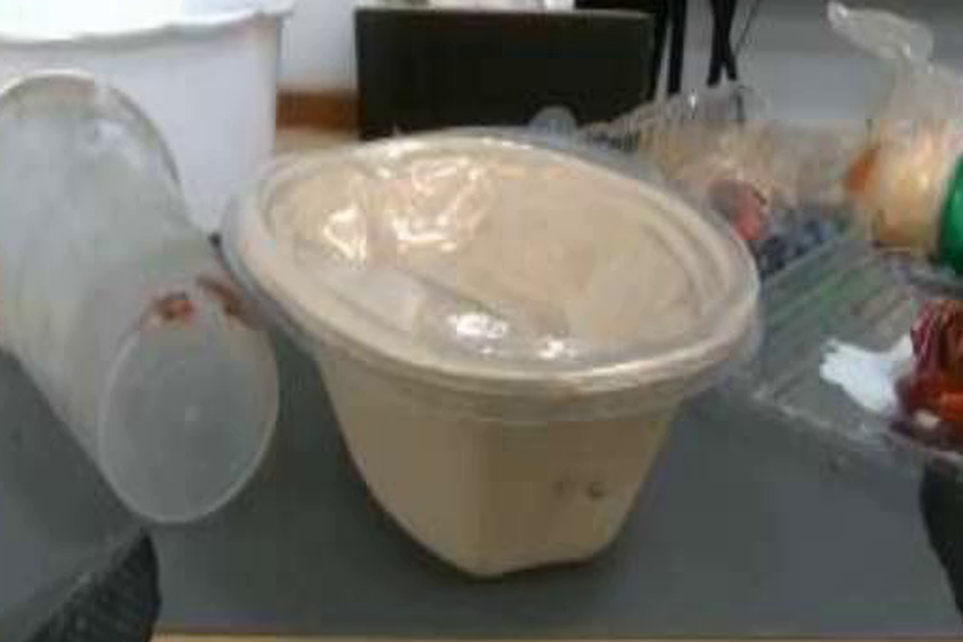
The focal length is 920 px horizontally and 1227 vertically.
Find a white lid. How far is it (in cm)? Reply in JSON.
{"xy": [516, 278], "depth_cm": 35.1}
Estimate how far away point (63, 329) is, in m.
0.285
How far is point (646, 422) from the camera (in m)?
0.256
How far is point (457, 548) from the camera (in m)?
0.282
